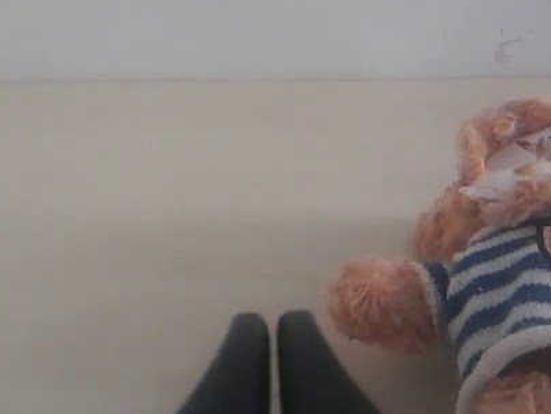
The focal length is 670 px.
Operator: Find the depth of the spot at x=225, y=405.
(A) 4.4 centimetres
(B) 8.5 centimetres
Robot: (B) 8.5 centimetres
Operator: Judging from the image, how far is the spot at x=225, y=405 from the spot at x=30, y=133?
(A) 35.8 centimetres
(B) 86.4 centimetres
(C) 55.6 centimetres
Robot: (C) 55.6 centimetres
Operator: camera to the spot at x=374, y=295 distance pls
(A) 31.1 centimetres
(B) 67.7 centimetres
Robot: (A) 31.1 centimetres
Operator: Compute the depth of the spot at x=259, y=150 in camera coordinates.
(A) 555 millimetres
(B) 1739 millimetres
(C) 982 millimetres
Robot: (A) 555 millimetres
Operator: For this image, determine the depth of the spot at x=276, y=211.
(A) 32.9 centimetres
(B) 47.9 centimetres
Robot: (B) 47.9 centimetres
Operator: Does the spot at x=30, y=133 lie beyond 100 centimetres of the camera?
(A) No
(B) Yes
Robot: (A) No
